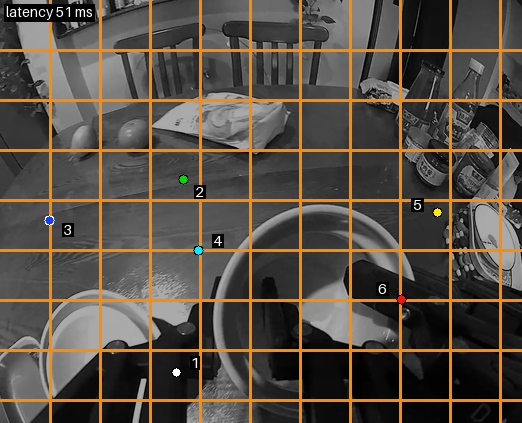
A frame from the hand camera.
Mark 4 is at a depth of 0.249 m.
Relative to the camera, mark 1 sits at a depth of 0.053 m.
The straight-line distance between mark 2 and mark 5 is 0.400 m.
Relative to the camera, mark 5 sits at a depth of 0.301 m.
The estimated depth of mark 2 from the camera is 0.317 m.
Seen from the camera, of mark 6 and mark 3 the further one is mark 3.
